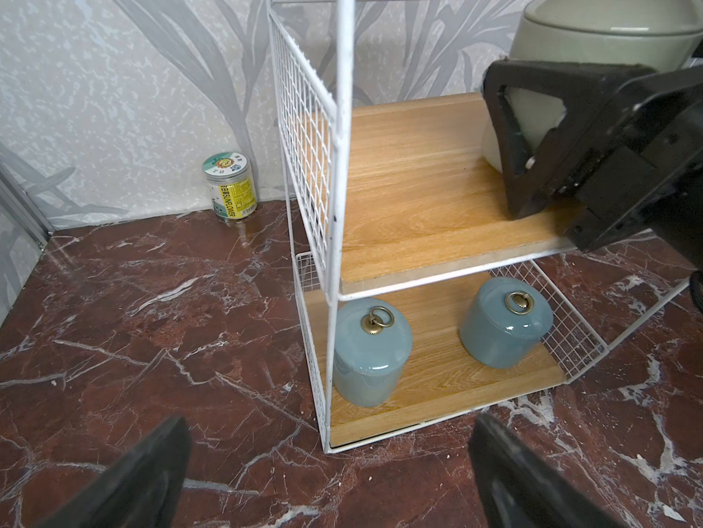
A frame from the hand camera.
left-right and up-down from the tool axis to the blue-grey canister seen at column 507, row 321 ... 18.6cm right and 10.2cm down
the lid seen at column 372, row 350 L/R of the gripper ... Right
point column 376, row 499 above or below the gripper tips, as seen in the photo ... Below
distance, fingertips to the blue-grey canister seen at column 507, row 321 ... 28.2cm
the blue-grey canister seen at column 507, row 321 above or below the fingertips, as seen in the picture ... Above
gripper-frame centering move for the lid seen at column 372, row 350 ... 4.1cm right and 10.3cm down
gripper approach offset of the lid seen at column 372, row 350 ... 14.7cm
